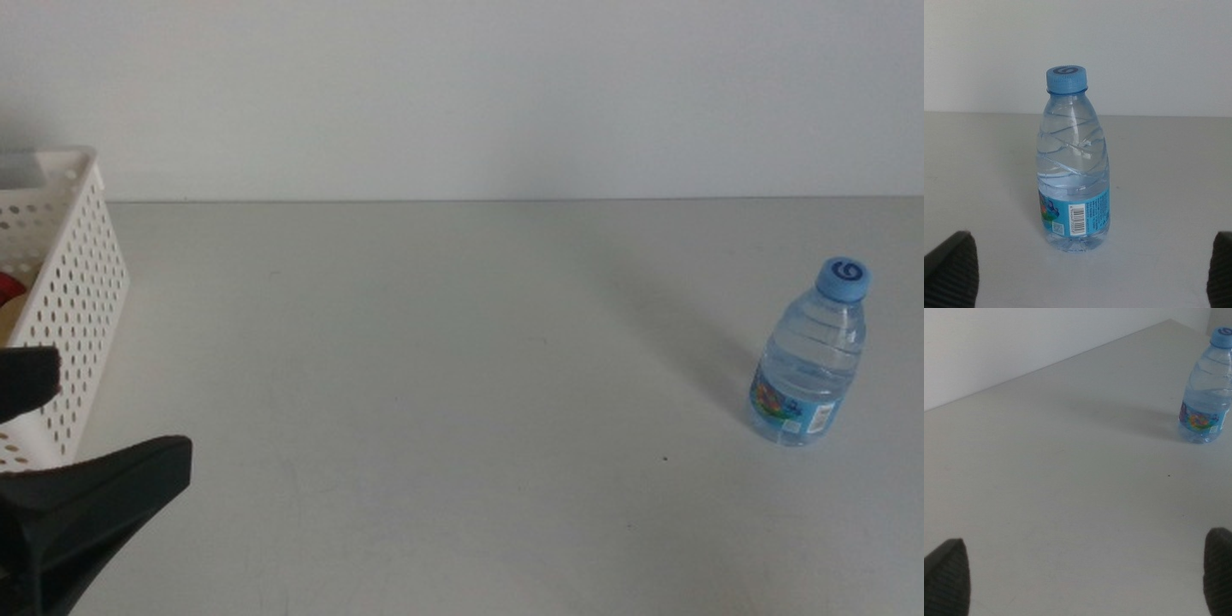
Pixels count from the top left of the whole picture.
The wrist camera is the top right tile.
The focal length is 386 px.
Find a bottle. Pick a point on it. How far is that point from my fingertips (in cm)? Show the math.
Where the fingertips would meet: at (1093, 260), depth ≈ 11.9 cm
Bottle: at (1073, 162), depth ≈ 31.8 cm
Ahead = object depth − fingertip depth = 31.8 − 11.9 = 19.9 cm
Right of the fingertips ≈ -0.4 cm
Down from the fingertips ≈ -2.6 cm
Distance = √(ahead² + right² + down²) = √(19.9² + (-0.4)² + (-2.6)²) = 20.1 cm
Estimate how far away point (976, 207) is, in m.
0.431
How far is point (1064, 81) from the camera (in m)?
0.300
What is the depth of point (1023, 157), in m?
0.535
